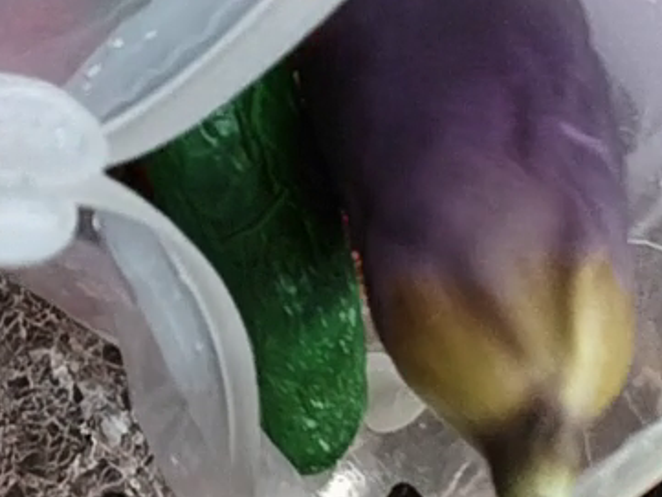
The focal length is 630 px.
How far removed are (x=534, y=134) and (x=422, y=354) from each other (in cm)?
3.7

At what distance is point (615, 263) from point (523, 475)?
1.30 inches

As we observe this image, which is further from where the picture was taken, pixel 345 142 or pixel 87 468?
pixel 87 468

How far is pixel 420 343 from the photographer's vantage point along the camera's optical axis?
8.8 cm

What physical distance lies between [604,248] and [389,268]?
0.03 meters

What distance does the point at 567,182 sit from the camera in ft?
0.29

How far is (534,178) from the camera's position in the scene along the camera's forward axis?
0.09 meters

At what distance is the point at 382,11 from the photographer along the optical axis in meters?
0.11

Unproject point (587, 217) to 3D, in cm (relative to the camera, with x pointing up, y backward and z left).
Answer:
(0.4, -8.8, -3.8)

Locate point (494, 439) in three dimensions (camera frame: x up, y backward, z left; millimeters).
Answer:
(-27, -84, -23)

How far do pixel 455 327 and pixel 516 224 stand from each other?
17 millimetres

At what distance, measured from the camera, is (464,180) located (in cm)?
9.0

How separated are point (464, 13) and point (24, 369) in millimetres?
194

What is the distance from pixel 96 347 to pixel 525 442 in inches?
7.30

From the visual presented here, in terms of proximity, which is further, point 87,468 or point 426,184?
point 87,468

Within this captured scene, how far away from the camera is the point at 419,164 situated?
0.09m

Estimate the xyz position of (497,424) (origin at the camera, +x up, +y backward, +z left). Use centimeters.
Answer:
(-2.4, -8.3, -2.3)

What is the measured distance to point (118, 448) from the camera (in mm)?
221

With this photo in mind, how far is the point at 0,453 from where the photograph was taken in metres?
0.20

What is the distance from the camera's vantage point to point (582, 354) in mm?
83

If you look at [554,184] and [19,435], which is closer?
[554,184]
